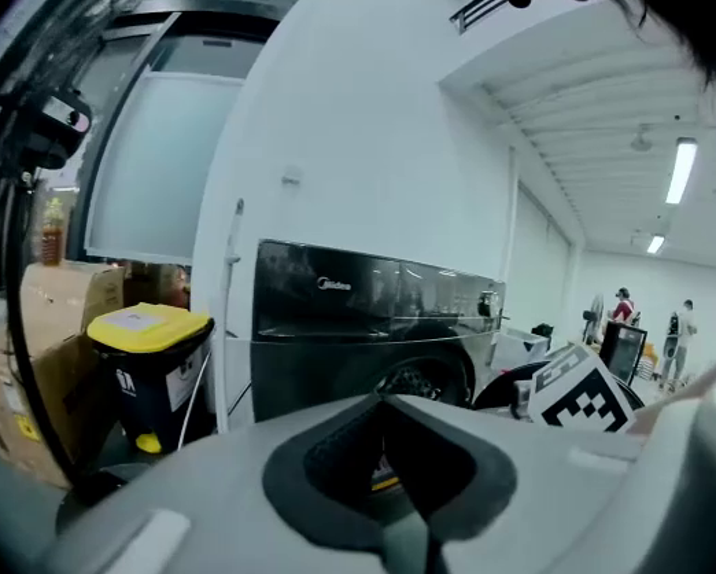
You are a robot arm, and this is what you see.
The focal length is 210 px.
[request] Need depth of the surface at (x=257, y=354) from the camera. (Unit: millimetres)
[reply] 258 millimetres
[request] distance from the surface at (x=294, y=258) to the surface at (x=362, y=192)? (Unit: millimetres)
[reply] 934 millimetres
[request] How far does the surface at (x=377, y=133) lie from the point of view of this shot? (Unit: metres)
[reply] 1.050 metres
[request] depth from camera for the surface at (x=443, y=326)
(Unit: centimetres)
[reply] 37.1 centimetres
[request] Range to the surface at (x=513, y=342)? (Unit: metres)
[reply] 1.241 metres
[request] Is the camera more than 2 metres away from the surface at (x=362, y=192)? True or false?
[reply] False
